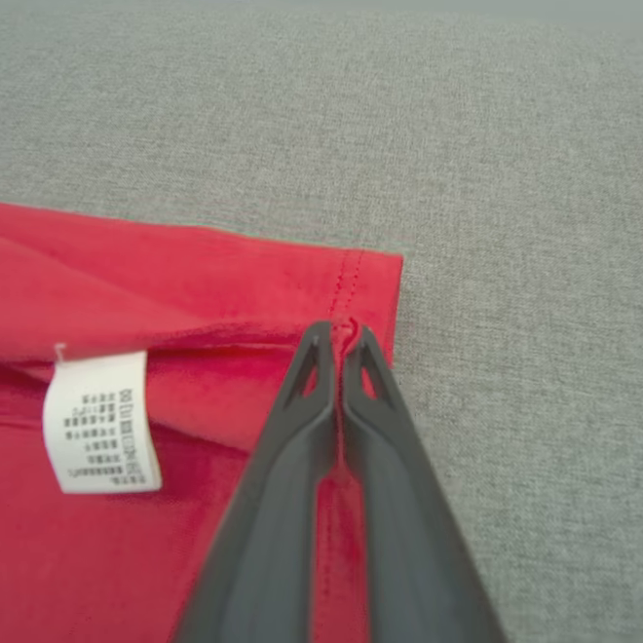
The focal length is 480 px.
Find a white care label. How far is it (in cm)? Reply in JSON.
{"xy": [98, 441], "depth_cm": 10.6}
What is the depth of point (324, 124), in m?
0.214
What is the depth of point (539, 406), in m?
0.143
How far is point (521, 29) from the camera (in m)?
0.282
